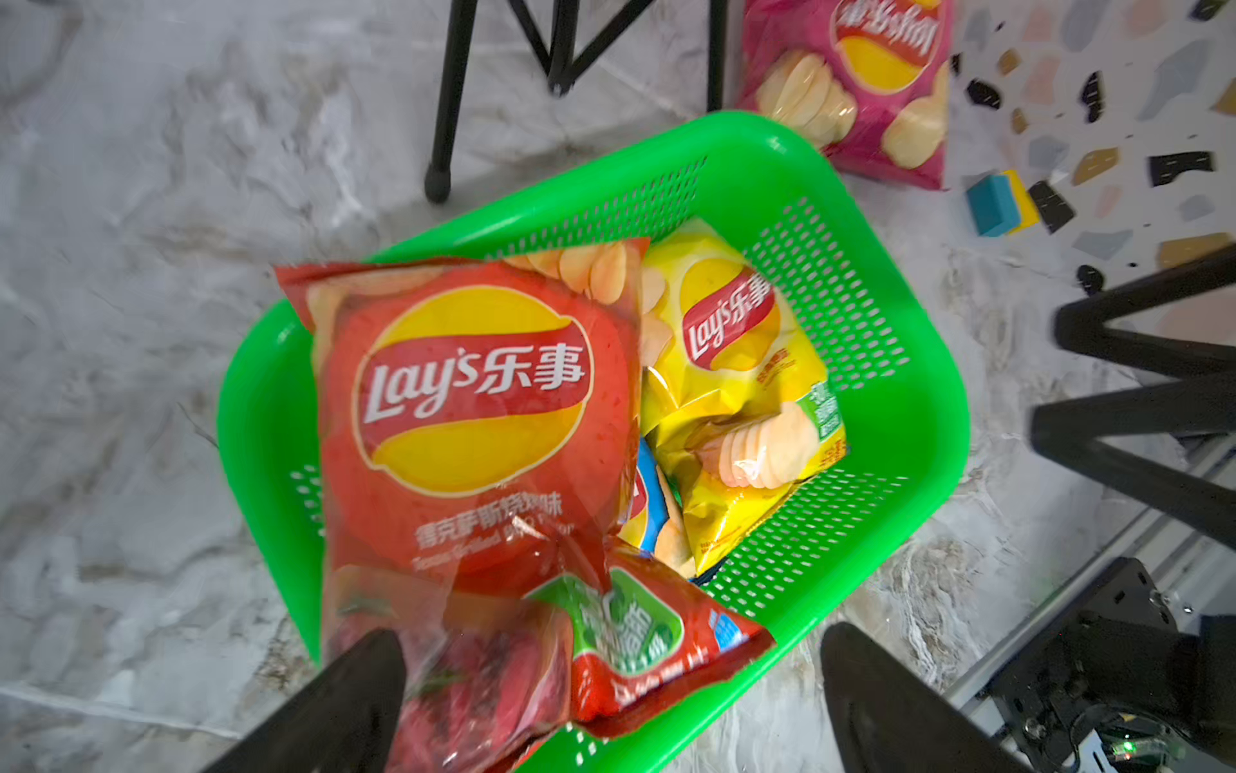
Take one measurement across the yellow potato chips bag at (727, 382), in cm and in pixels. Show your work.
Real size ≈ 16.7 cm
Edge pixels: (670, 236), (776, 507)
Size in the image = √((776 − 670)² + (507 − 236)²) = 291 px
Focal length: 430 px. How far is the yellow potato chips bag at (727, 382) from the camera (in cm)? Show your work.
Depth = focal length × real size ÷ size in the image = 430 × 16.7 ÷ 291 = 24.7 cm
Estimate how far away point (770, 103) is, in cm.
34.4
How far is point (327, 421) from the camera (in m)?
0.142
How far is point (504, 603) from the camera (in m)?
0.138
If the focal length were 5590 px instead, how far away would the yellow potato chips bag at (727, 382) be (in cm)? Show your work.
Depth = focal length × real size ÷ size in the image = 5590 × 16.7 ÷ 291 = 320.8 cm
